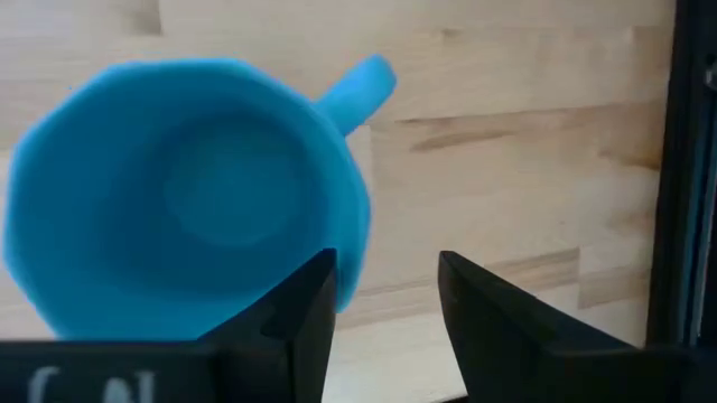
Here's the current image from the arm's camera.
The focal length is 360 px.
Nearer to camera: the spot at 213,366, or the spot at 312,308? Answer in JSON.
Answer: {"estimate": "spot at 213,366"}
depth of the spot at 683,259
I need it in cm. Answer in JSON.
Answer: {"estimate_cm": 26.1}
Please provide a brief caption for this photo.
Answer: Gripper beside a blue mug
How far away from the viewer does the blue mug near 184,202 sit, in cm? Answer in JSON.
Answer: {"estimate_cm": 18.4}
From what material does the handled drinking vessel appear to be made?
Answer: It appears to be made of plastic.
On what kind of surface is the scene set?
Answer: A light wooden surface
